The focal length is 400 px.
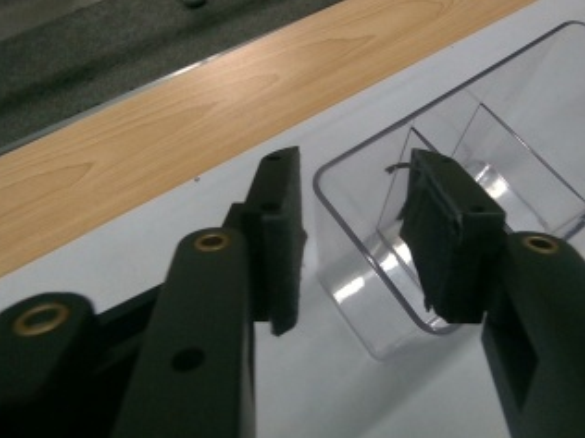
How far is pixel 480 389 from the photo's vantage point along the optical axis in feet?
0.61

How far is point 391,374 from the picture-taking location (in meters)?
0.19

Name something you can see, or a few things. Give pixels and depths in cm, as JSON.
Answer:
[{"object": "organizer", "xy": [547, 117], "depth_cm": 24.8}]

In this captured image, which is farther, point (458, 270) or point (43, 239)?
point (43, 239)

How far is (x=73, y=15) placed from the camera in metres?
1.24

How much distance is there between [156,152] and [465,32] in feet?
0.83

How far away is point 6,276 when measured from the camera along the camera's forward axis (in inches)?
8.95

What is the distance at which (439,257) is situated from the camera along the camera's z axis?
9.2 centimetres

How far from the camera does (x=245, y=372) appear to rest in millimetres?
57

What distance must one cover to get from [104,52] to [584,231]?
4.188ft

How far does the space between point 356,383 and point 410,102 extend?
0.18 meters

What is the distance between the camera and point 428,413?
18.5cm

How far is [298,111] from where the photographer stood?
0.943 feet

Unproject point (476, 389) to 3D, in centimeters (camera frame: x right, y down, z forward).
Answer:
(9.0, 8.3, 18.7)

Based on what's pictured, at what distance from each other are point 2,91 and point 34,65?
0.11 meters

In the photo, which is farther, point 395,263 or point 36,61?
point 36,61

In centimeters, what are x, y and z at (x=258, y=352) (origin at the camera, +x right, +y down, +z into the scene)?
(-1.7, 6.7, 20.2)

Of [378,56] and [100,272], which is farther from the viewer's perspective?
[378,56]
